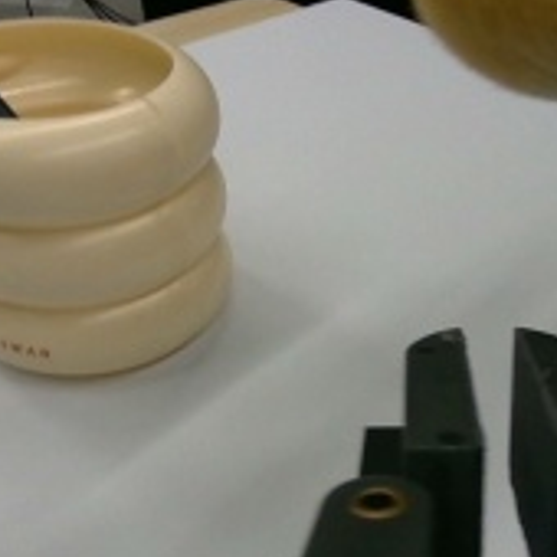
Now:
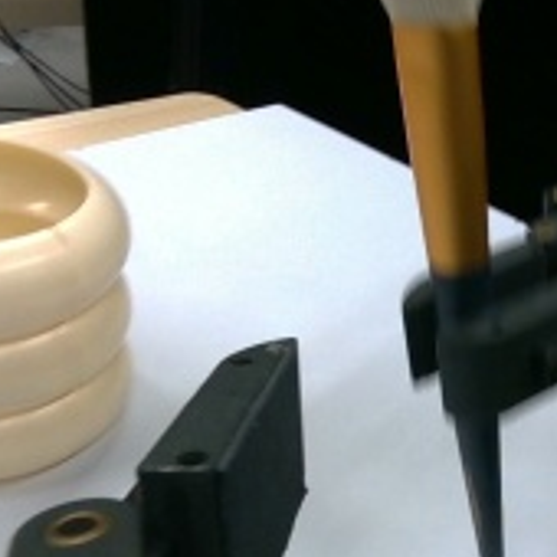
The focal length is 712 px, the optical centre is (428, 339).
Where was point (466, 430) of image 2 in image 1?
moved
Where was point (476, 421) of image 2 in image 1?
moved
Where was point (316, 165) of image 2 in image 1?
[390, 53]
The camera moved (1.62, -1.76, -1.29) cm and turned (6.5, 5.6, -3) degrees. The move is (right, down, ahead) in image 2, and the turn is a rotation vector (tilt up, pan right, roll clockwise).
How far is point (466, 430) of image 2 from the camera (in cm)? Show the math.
In image 1: it moved, so can't triangulate
Depth by eye ≈ 15.5 cm
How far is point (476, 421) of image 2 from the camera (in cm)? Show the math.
In image 1: it moved, so can't triangulate
Depth by eye ≈ 15.1 cm
